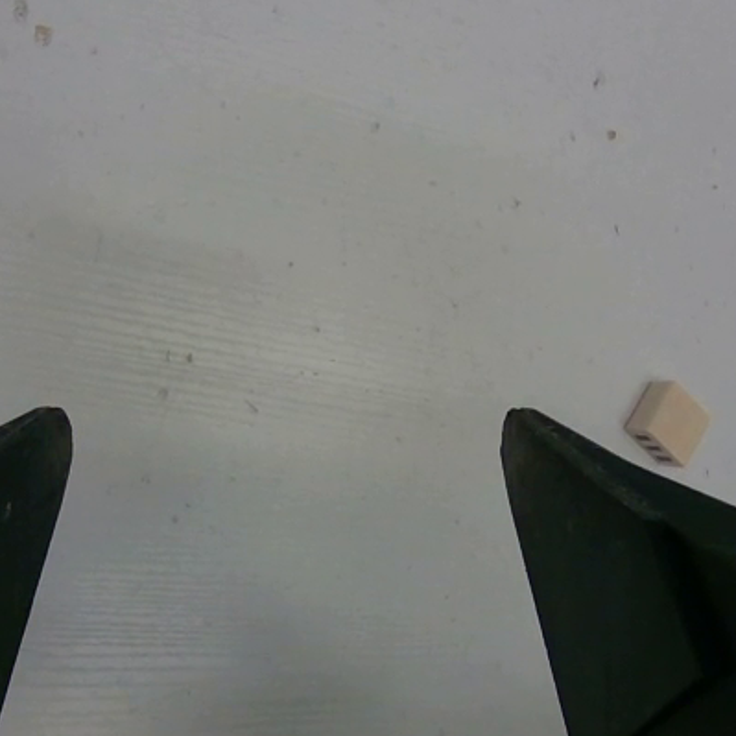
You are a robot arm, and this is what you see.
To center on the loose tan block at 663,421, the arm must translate right.
